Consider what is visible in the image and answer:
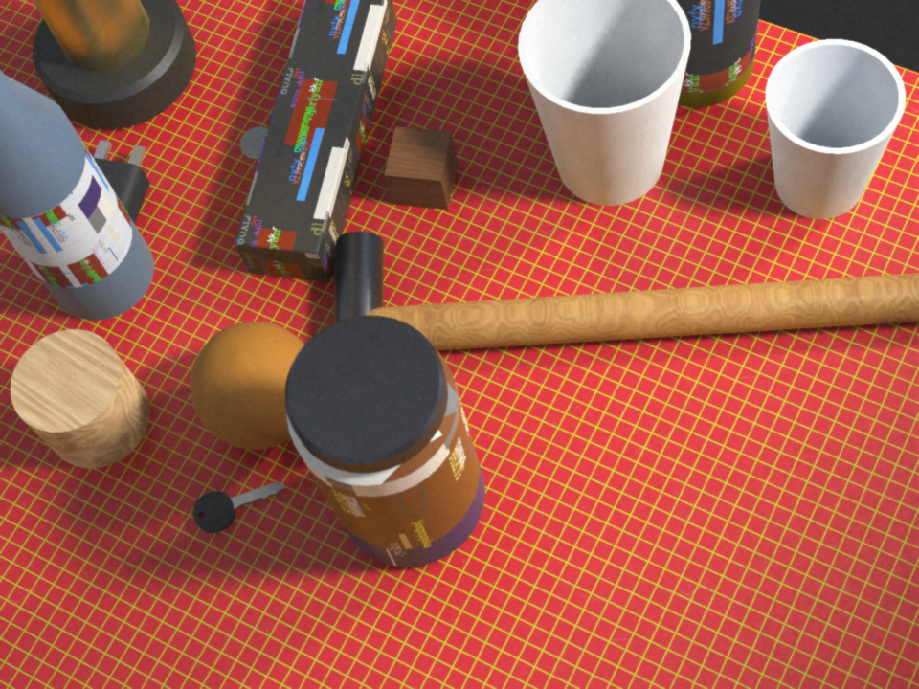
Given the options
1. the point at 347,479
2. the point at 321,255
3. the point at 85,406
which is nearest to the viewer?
the point at 347,479

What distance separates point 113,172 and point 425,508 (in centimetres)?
30.4

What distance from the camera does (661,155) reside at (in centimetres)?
81.9

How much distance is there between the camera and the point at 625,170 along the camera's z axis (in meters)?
0.804

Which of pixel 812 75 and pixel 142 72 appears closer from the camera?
pixel 812 75

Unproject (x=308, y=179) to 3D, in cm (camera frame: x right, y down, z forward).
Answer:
(-8.3, -9.1, 83.3)

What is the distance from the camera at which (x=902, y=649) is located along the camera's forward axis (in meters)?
0.722

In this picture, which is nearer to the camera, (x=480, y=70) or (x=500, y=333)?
(x=500, y=333)

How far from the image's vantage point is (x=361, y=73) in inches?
33.85

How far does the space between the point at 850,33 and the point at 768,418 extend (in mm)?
752

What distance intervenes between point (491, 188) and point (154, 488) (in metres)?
0.251

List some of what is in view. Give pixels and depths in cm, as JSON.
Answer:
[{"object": "key", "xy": [227, 506], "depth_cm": 79.1}, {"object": "cup", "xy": [830, 115], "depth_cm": 81.8}]

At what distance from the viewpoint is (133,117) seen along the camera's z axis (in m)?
0.895

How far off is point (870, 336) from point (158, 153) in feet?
1.386

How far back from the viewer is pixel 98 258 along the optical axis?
2.629 feet

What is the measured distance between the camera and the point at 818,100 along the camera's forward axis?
0.809 metres

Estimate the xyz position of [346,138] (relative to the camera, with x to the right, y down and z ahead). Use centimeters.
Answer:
(-6.3, -11.5, 84.2)

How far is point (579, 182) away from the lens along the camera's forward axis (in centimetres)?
82.6
